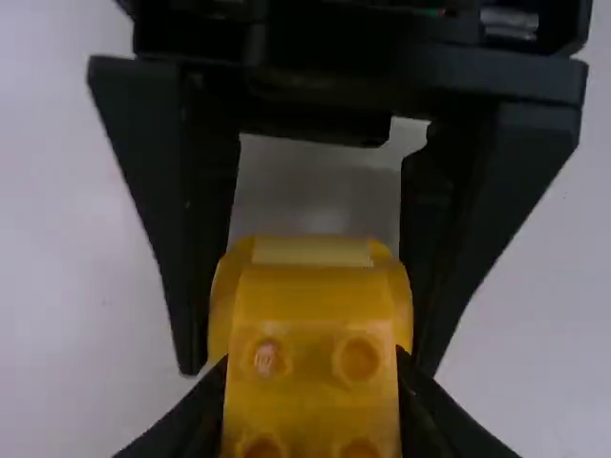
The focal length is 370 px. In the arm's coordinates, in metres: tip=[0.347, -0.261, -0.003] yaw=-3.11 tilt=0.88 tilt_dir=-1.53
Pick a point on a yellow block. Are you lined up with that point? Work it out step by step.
Yellow block: at (310, 312)
Spot straight below the gripper: (315, 367)
Offset right in the picture ≈ 0.000 m
Offset up in the picture ≈ 0.008 m
Picture right, in the arm's axes = (cos(yaw), sin(yaw)) = (cos(-3.11), sin(-3.11)) = (-1.000, -0.032)
Picture up, in the arm's axes = (-sin(yaw), cos(yaw)) = (0.032, -1.000)
Move = offset right · picture right + offset up · picture up = 0.000 · (-1.000, -0.032) + 0.008 · (0.032, -1.000) = (0.000, -0.008) m
New position = tip + move = (0.347, -0.261) + (0.000, -0.008) = (0.347, -0.269) m
Length of the move = √(0.000² + (-0.008)²) = 0.008 m
Lined up (within 0.02 m)? 0.008 < 0.02, so yes
